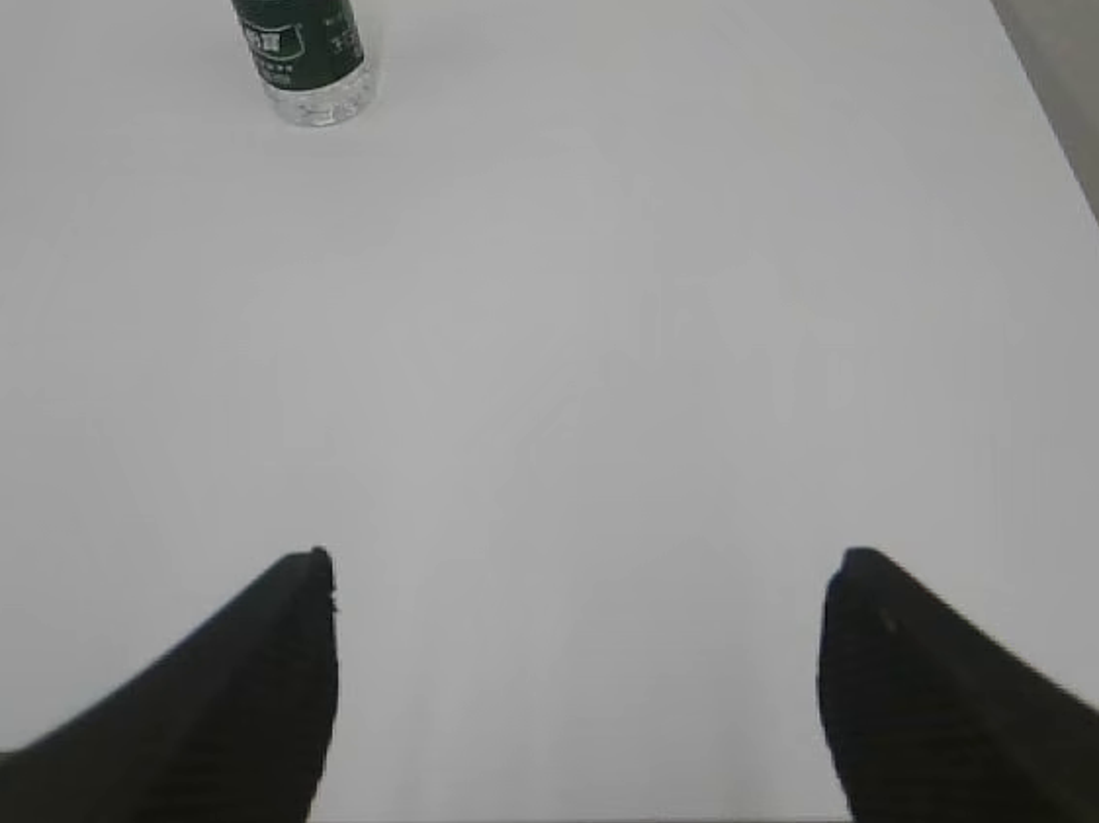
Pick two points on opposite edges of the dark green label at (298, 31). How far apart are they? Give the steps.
Actual size ~ 5.6 cm
Endpoints: (249, 46), (352, 16)
Apparent size = sqrt((352 - 249)**2 + (46 - 16)**2) = 107 px
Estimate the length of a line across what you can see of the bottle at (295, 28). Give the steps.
Actual size ~ 5.6 cm
Endpoints: (248, 44), (350, 10)
Apparent size = sqrt((350 - 248)**2 + (44 - 10)**2) = 108 px
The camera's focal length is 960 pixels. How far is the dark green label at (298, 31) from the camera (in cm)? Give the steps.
Distance from the camera = focal length * actual size / apparent size = 960 * 5.6 / 107 = 50.2 cm
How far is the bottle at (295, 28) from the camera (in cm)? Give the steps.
Distance from the camera = focal length * actual size / apparent size = 960 * 5.6 / 108 = 49.8 cm
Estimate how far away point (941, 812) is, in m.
0.086
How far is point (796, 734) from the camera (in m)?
0.325
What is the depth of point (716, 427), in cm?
40.5
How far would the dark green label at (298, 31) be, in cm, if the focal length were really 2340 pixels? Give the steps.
Distance from the camera = focal length * actual size / apparent size = 2340 * 5.6 / 107 = 122.5 cm
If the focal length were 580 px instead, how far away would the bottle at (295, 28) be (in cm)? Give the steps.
Distance from the camera = focal length * actual size / apparent size = 580 * 5.6 / 108 = 30.1 cm
